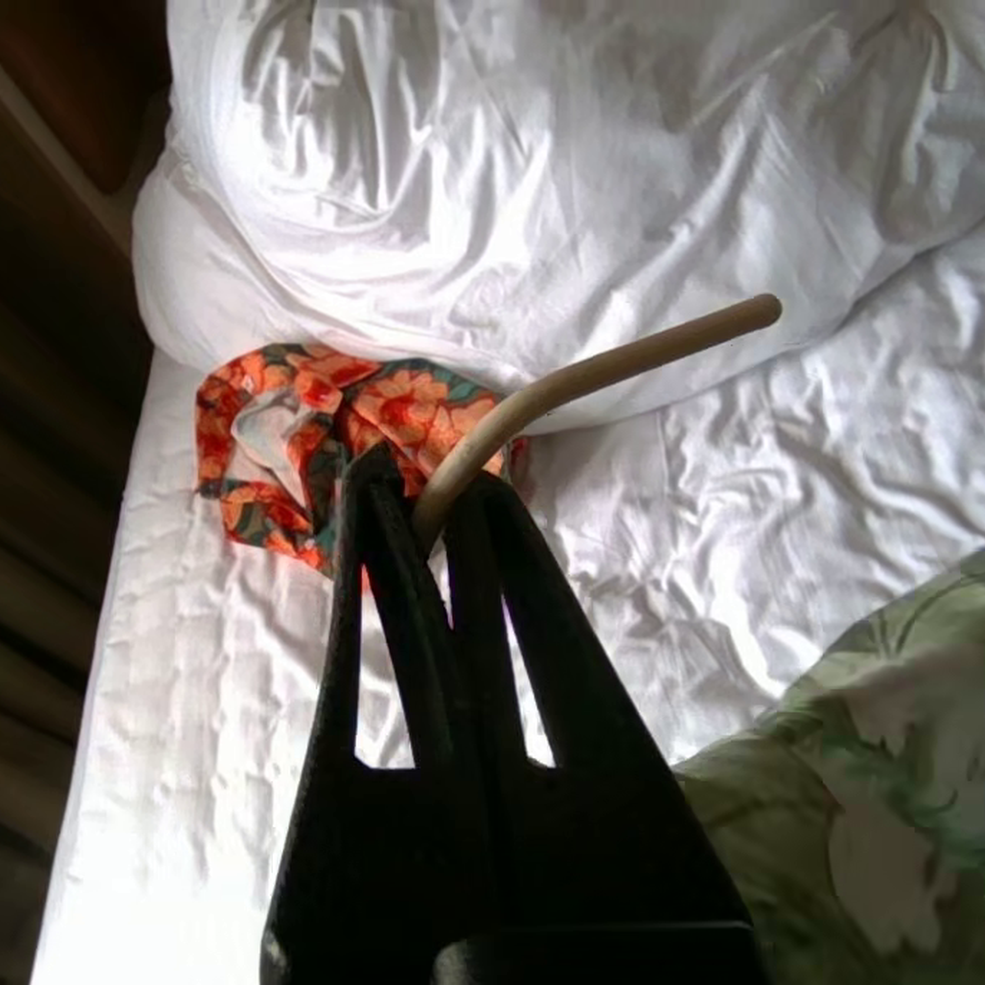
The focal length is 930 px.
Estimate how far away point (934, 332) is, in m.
0.777
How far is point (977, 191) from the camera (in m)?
0.780
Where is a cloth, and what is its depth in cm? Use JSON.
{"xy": [302, 404], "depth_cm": 96.6}
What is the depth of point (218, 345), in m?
1.139
